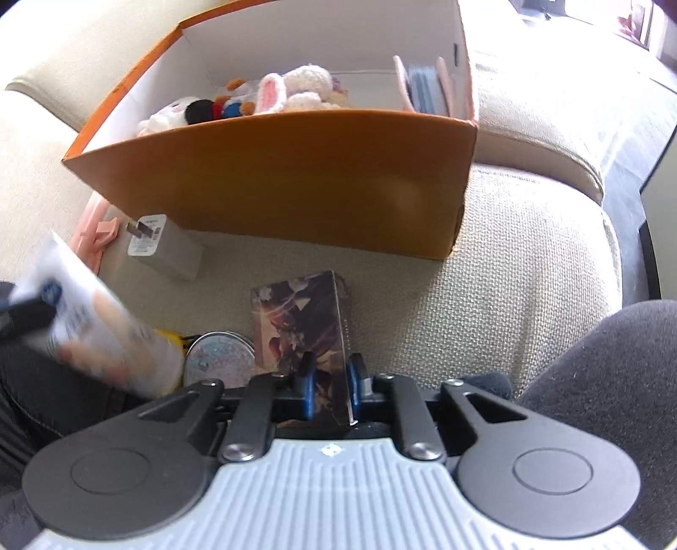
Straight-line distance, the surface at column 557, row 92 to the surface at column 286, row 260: 38 cm.
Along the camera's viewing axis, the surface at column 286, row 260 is 23 cm out.
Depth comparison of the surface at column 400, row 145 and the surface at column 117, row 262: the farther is the surface at column 117, row 262.
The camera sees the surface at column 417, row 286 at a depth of 20 cm.
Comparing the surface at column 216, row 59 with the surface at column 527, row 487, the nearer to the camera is the surface at column 527, row 487.
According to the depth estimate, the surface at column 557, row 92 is 26 cm from the camera.
